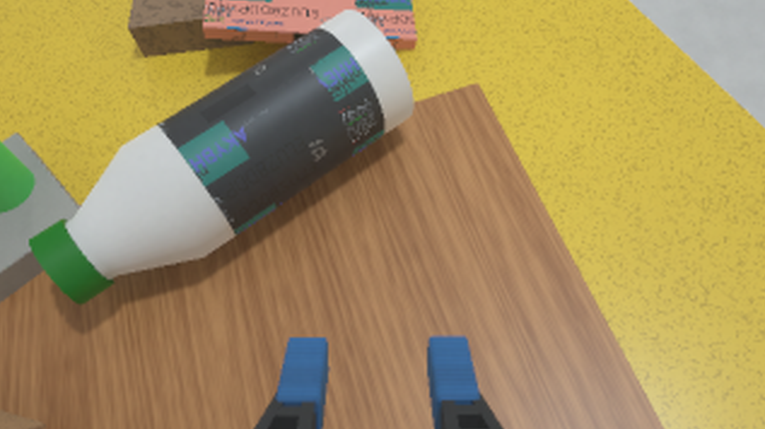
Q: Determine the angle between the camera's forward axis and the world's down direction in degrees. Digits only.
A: 32
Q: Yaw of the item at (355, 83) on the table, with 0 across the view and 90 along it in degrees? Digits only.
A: 38
